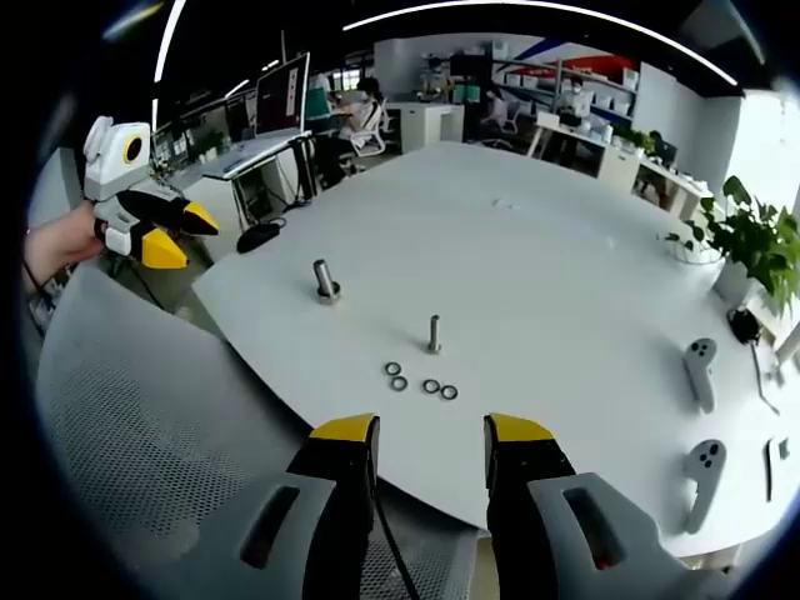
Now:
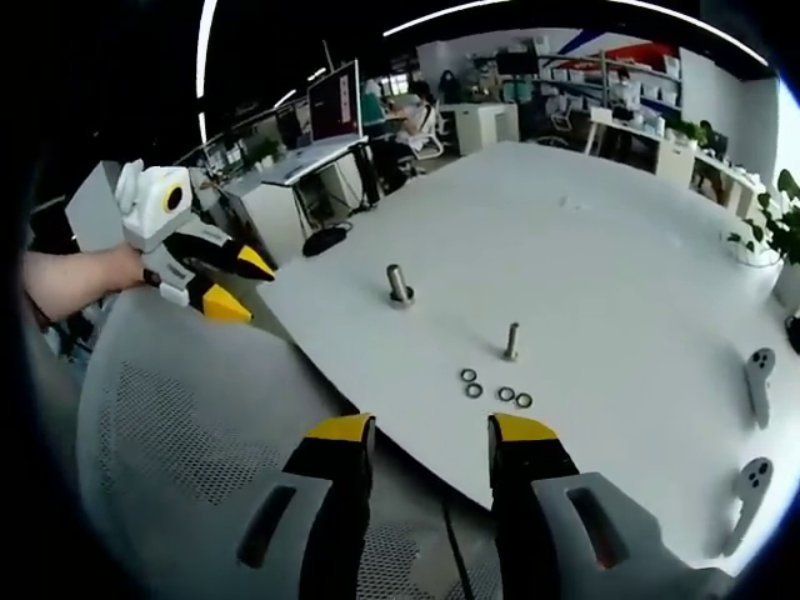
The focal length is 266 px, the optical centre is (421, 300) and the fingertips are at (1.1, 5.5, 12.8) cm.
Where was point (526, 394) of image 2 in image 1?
[452, 386]
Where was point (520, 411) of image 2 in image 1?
[447, 403]
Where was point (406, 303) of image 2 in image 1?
[333, 298]
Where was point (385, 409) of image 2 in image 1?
[312, 404]
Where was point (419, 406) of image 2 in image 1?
[345, 401]
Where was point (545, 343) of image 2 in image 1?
[470, 336]
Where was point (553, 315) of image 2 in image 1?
[478, 309]
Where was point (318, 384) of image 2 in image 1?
[249, 381]
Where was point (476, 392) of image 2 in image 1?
[400, 385]
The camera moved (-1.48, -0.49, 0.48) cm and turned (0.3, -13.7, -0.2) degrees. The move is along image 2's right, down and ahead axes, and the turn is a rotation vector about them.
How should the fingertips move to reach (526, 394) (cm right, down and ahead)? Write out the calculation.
In image 1: (452, 386)
Lens distortion: small
Corrected for the turn = (452, 386) rotated by (-0.3, 13.7, 0.2) degrees = (519, 393)
Parallax in x = 519 - 526 = -7 px, too small to triangulate
Estimated depth: about 25.2 cm
Right of the camera: about 11.1 cm
Down from the camera: about 9.9 cm
Offset = (right, down, depth) - fingertips = (11.1, 9.9, 25.2) - (1.1, 5.5, 12.8) = (10.0, 4.4, 12.4) cm
Between the fingers? no
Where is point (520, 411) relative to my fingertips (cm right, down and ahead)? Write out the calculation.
In image 1: (447, 403)
Lens distortion: too large to triangulate
Estimated depth: about 24.1 cm
Right of the camera: about 10.2 cm
Down from the camera: about 11.4 cm
Offset = (right, down, depth) - fingertips = (10.2, 11.4, 24.1) - (1.1, 5.5, 12.8) = (9.1, 5.9, 11.3) cm
Between the fingers? no
